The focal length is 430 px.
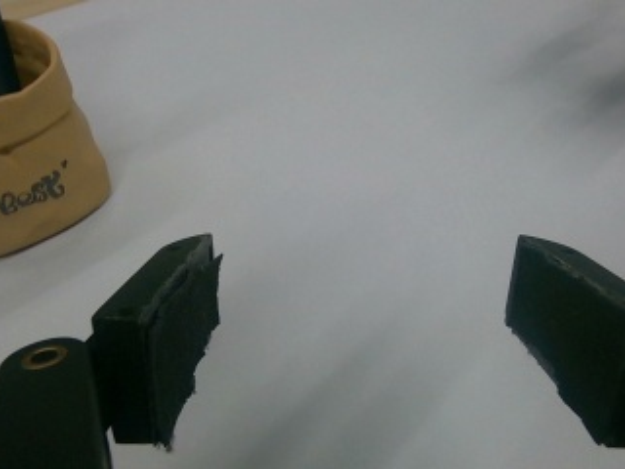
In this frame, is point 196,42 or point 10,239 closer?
point 10,239

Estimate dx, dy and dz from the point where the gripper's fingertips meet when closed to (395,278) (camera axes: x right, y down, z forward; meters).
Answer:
(0.029, 0.015, 0.102)

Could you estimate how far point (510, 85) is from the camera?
0.32 m

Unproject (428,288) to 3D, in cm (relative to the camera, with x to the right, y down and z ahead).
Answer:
(5.9, 2.7, 21.3)

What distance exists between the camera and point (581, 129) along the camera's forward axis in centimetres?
29.7

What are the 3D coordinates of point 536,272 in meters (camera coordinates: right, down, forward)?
(0.046, 0.008, 0.086)

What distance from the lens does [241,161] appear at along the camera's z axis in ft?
0.84

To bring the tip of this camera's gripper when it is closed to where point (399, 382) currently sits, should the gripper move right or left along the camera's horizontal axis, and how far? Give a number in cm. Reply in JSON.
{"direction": "right", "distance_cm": 2.5}

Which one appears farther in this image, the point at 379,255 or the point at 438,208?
the point at 438,208

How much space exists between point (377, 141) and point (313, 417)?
0.17 metres

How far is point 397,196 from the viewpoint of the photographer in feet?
0.81

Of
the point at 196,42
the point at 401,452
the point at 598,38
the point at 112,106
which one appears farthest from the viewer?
the point at 598,38

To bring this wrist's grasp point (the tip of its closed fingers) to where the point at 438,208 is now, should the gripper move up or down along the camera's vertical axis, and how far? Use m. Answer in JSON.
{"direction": "up", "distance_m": 0.023}

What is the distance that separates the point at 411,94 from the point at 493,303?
16.8cm

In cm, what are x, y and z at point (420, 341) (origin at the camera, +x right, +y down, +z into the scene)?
(5.1, 5.0, 19.6)

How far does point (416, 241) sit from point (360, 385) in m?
0.09

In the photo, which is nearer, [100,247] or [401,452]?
[401,452]

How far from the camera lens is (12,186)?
0.601 ft

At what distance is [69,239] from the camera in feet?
0.71

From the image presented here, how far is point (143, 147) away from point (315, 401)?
18.0 centimetres

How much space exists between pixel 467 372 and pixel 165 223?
167 millimetres

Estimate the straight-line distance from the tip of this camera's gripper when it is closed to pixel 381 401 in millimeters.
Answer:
93

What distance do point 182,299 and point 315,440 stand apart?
116 millimetres

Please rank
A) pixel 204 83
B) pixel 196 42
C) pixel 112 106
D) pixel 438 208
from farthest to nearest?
pixel 196 42, pixel 204 83, pixel 112 106, pixel 438 208

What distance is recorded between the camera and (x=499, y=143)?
28.1cm

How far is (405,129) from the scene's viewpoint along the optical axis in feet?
0.93

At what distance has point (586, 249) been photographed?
0.766 ft
